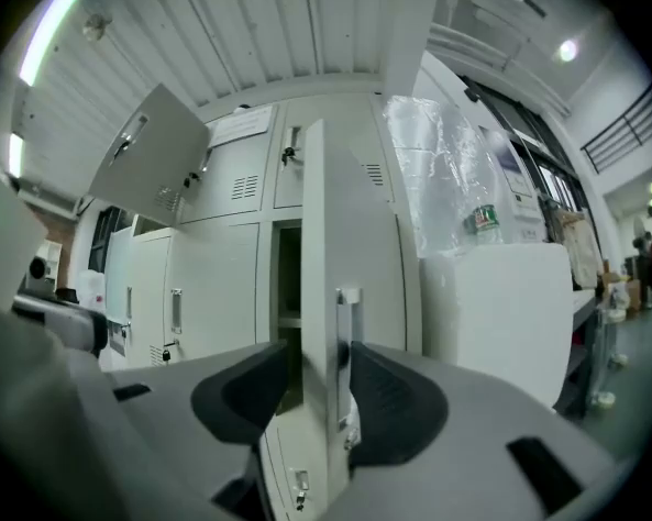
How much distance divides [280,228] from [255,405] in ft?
1.110

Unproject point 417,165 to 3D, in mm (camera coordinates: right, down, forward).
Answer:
(267, -277, 415)

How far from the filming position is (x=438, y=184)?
39.9 cm

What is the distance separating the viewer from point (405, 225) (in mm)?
321

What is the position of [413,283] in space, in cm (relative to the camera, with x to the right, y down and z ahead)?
(16.8, 4.3, 29.7)

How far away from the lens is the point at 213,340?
0.302 m

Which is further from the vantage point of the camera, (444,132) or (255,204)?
(444,132)

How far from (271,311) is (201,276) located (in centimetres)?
19.3

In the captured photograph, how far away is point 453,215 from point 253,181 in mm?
520

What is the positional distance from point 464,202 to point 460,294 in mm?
289

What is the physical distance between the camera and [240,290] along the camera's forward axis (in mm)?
319

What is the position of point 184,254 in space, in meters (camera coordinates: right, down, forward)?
(-0.363, -0.016, 0.347)

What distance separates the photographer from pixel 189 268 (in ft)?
1.109

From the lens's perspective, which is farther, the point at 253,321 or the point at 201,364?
the point at 253,321

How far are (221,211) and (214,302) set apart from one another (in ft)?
0.721

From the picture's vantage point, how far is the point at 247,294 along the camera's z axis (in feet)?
1.038

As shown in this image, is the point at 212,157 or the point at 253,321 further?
the point at 212,157

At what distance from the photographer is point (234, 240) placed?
1.121 feet

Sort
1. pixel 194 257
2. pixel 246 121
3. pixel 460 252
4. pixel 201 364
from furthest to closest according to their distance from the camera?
pixel 246 121
pixel 194 257
pixel 460 252
pixel 201 364

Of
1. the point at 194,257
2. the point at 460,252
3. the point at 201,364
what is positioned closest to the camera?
the point at 201,364

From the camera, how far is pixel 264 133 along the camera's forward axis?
0.402m

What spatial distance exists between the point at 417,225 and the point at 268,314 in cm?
39.0

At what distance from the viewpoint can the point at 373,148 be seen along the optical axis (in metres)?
0.362
